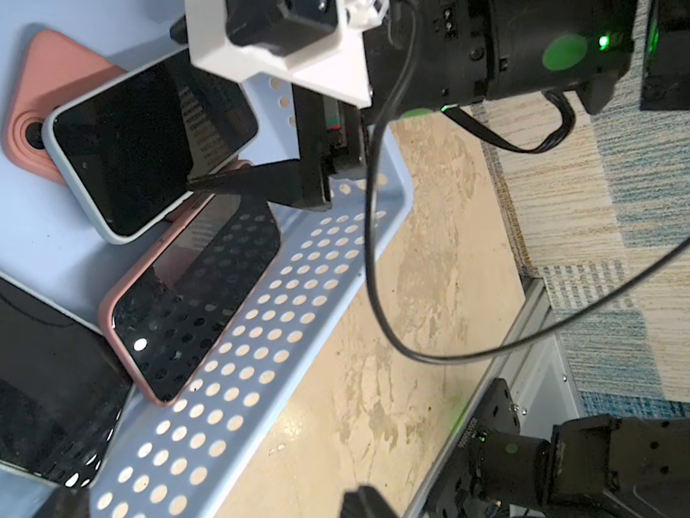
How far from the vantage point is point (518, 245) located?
0.74m

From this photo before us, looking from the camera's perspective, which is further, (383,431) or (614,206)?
(614,206)

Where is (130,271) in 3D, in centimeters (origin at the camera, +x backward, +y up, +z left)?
(-26.0, -0.7, 12.3)

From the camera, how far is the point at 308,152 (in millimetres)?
233

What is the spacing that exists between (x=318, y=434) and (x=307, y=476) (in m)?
0.03

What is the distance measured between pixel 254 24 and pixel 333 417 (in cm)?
31.2

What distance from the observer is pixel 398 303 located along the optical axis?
483 millimetres

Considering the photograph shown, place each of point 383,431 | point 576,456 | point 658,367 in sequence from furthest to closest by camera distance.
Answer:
point 658,367 → point 576,456 → point 383,431

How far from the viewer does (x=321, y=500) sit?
1.249ft

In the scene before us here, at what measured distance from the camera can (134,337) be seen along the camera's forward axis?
0.24 metres

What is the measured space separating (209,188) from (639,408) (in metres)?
0.72

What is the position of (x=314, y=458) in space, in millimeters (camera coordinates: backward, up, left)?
(-379, -139, 27)

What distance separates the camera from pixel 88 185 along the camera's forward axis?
22.8cm

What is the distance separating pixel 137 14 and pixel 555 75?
0.23m

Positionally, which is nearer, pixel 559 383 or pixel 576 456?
pixel 576 456

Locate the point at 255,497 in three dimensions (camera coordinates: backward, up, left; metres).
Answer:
(-0.329, -0.149, 0.062)

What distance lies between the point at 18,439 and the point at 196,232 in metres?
0.14

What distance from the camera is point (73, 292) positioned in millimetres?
232

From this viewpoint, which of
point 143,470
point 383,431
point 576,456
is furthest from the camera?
point 576,456

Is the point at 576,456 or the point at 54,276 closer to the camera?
the point at 54,276

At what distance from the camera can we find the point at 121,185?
24.3cm

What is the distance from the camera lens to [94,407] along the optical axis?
229 mm

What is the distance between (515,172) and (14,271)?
0.64 meters
